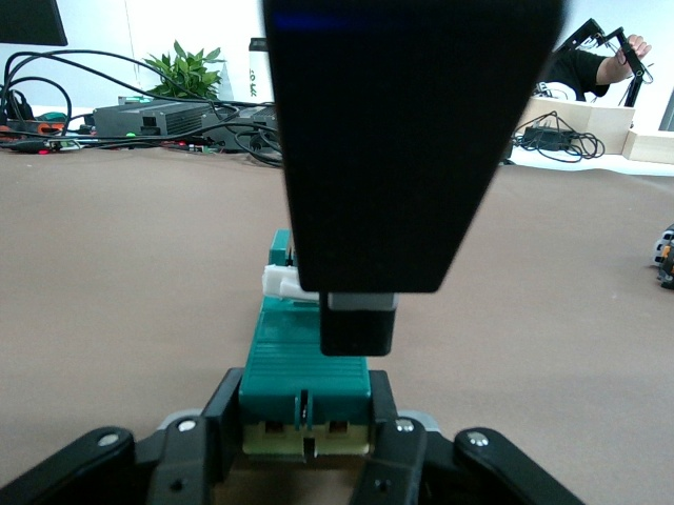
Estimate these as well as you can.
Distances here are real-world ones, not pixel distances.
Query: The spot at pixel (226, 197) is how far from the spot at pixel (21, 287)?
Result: About 20.9 centimeters
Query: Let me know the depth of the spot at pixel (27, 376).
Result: About 17.3 centimeters
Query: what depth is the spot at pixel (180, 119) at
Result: About 68.8 centimeters
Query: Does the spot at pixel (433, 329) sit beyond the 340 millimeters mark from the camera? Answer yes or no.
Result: No
